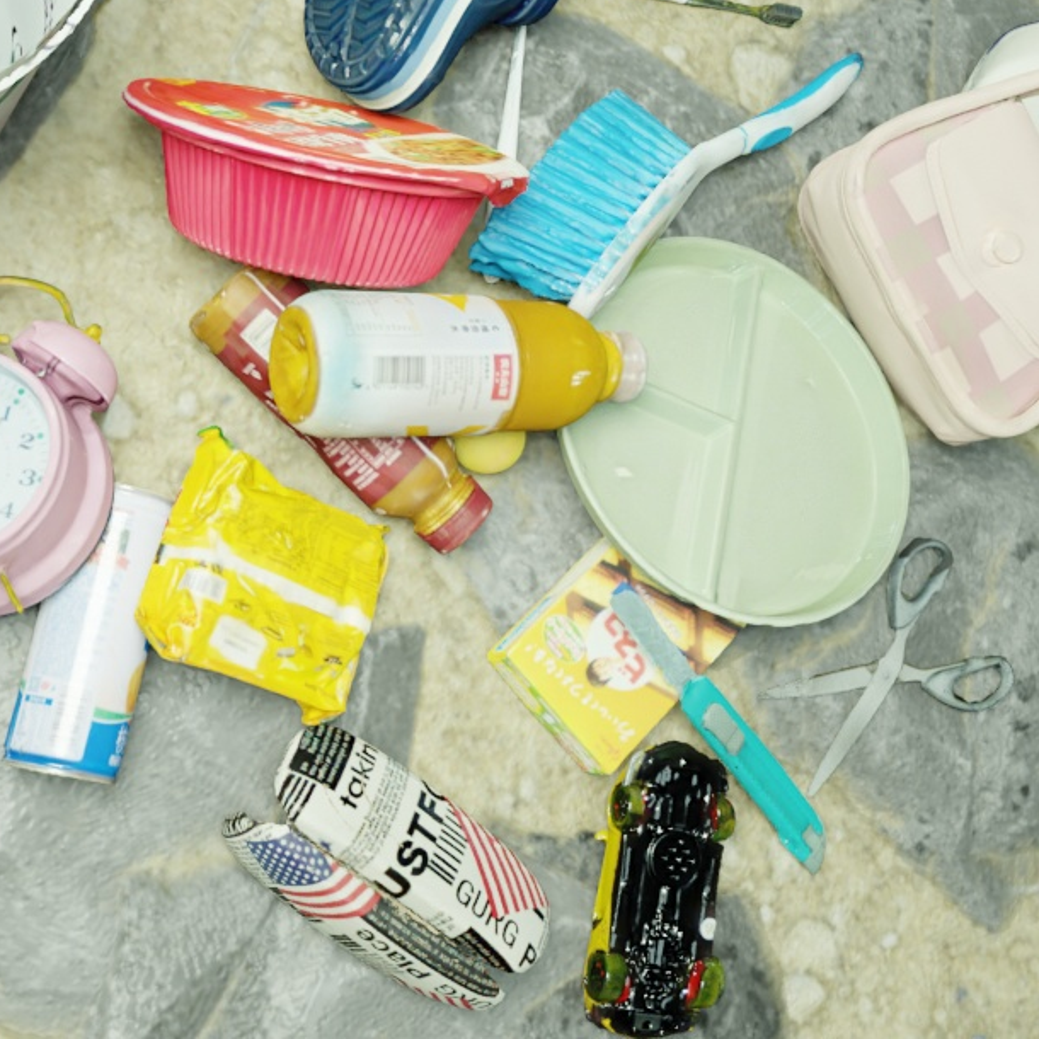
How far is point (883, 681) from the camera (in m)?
0.91
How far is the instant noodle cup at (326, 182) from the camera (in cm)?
75.3
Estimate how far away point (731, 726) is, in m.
0.83
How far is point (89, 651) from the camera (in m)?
0.70
